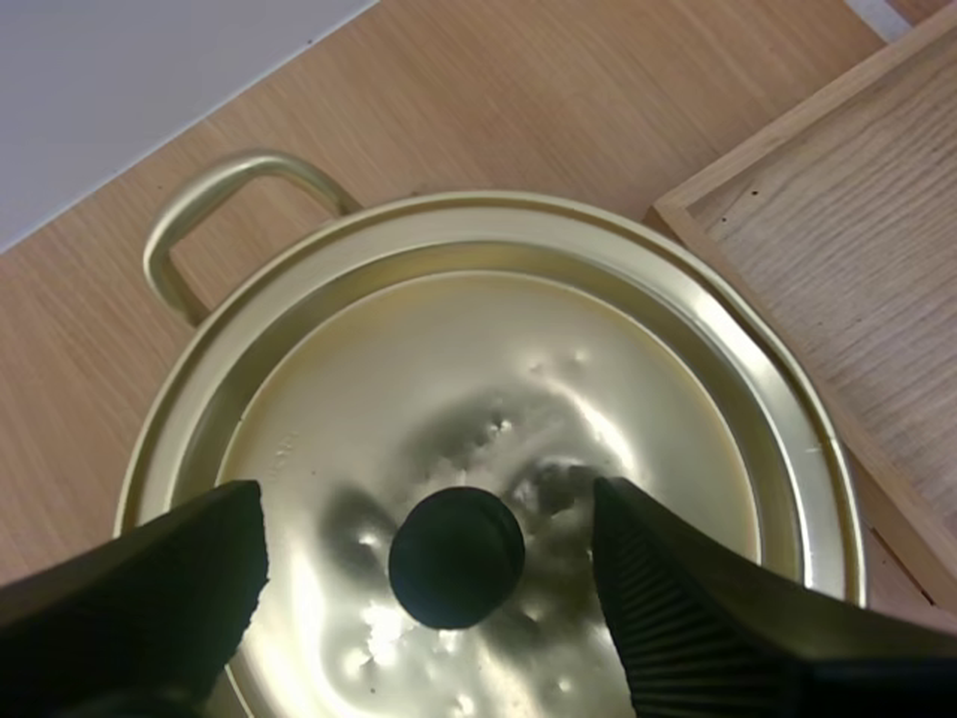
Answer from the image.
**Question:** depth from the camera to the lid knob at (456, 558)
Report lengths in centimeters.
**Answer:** Roughly 10.9 centimeters from the viewpoint.

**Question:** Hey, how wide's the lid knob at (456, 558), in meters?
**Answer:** I'd estimate 0.030 meters.

